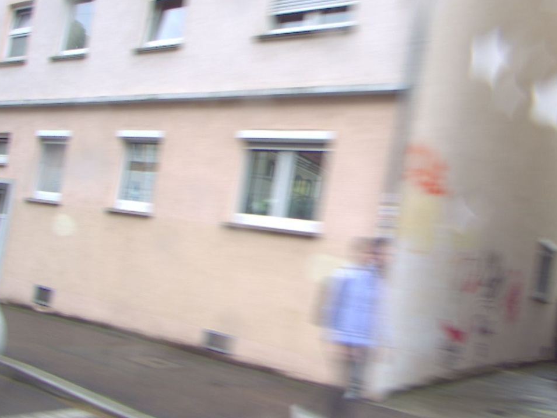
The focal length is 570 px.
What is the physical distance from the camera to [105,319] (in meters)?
10.1

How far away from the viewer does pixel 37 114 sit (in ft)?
41.3

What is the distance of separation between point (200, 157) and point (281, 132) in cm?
166

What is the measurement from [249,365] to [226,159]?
9.86 feet

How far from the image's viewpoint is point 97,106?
11361 mm

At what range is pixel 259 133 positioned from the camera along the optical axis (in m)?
8.65

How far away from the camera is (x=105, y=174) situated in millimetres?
10821

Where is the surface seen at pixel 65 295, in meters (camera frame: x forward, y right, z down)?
(10.98, -3.82, 1.53)

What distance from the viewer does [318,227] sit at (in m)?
7.73

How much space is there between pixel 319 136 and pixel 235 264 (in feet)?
7.15

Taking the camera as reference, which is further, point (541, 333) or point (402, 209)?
point (541, 333)

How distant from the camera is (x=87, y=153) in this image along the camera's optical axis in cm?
1129

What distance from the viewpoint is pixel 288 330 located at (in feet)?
25.3

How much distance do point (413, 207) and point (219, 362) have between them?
3462 mm

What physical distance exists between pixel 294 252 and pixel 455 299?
2.74 m

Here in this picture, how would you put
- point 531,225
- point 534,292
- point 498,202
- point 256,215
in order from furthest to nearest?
point 534,292, point 531,225, point 498,202, point 256,215

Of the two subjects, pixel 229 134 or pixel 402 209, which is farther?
pixel 229 134

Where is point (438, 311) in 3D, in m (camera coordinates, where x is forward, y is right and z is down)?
(8.16, 2.35, 1.44)

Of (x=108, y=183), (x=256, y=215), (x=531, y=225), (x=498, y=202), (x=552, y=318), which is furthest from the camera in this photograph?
(x=552, y=318)

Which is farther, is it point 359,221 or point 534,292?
point 534,292

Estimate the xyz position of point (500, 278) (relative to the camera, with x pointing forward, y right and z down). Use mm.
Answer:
(10265, 4144, 1221)

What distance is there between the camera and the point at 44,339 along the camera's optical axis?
8577 millimetres

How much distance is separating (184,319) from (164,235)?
1.40 m
